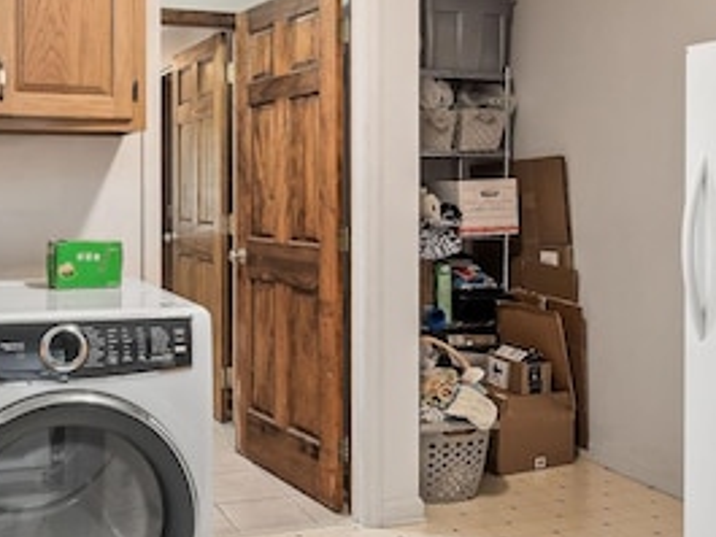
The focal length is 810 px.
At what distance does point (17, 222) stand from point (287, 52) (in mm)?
1425

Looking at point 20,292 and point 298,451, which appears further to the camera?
point 298,451

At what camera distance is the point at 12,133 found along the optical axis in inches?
93.5

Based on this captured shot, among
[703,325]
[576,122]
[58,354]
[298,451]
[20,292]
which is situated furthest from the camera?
[576,122]

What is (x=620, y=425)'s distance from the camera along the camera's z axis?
3907 mm

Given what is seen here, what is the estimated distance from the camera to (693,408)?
254cm

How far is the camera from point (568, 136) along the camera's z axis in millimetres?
4102

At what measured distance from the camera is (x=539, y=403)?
3.85 m

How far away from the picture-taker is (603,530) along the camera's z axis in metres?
3.24

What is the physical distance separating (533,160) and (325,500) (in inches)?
79.0

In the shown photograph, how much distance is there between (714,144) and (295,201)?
1.50 m

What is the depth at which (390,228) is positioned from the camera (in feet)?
10.2

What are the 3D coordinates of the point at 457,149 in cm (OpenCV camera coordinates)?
(45, -59, 418)

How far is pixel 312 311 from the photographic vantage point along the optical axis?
3.29m

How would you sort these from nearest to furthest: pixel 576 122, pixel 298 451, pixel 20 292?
1. pixel 20 292
2. pixel 298 451
3. pixel 576 122

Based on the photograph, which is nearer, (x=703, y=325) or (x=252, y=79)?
(x=703, y=325)

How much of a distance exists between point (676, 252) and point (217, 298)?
2.02 m

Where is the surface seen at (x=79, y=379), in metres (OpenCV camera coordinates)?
(-0.57, 0.23, 1.59)

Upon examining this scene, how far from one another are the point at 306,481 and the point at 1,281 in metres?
1.63

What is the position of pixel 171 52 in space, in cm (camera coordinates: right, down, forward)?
(-112, -130, 470)

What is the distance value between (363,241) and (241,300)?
95cm

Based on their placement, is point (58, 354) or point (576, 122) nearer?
point (58, 354)

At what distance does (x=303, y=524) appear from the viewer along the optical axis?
122 inches
